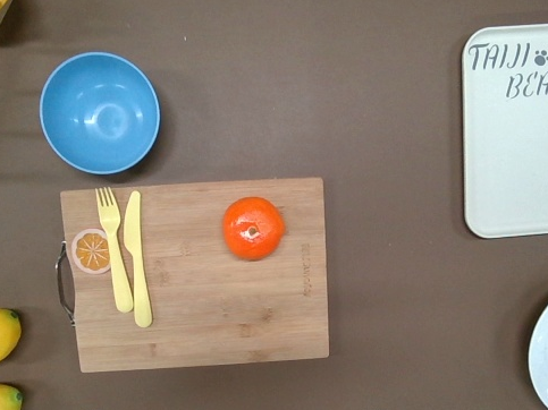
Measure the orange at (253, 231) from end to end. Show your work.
Physical size ~ 7.2 cm
Edges: (253, 197), (253, 259)
Apparent size = 259 - 197 = 62 px
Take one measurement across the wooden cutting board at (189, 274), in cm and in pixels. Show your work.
Physical size ~ 31.9 cm
Edges: (74, 281), (324, 267)
Apparent size = sqrt((324 - 74)**2 + (281 - 267)**2) = 250 px
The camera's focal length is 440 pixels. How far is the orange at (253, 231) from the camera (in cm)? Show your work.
Distance from the camera = focal length * physical size / apparent size = 440 * 7.2 / 62 = 51.1 cm
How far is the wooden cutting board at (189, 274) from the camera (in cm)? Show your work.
Distance from the camera = focal length * physical size / apparent size = 440 * 31.9 / 250 = 56.1 cm
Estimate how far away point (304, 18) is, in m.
0.538
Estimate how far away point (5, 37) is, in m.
0.525
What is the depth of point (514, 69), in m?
0.557
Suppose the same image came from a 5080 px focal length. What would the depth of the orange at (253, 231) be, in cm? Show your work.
Distance from the camera = focal length * physical size / apparent size = 5080 * 7.2 / 62 = 589.9 cm
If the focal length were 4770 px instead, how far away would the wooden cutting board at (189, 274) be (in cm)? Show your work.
Distance from the camera = focal length * physical size / apparent size = 4770 * 31.9 / 250 = 608.7 cm
